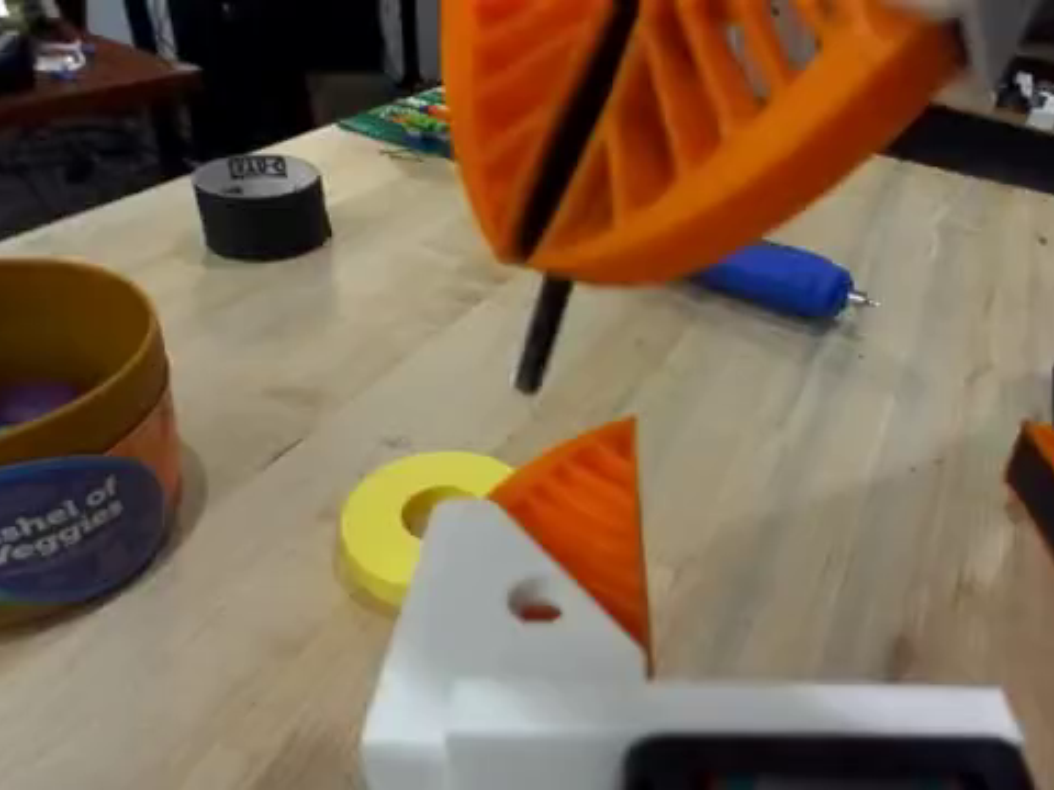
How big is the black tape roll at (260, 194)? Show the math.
Physical size ~ 8.3 cm
Edge pixels: (200, 219), (320, 195)
Apparent size = sqrt((320 - 200)**2 + (219 - 195)**2) = 122 px
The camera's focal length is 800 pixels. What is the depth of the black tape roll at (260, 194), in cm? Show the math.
Depth = focal length * physical size / apparent size = 800 * 8.3 / 122 = 54.4 cm
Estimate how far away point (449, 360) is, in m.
0.498
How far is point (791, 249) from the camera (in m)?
0.582
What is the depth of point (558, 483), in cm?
12.9
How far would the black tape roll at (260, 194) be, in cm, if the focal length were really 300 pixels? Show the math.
Depth = focal length * physical size / apparent size = 300 * 8.3 / 122 = 20.4 cm
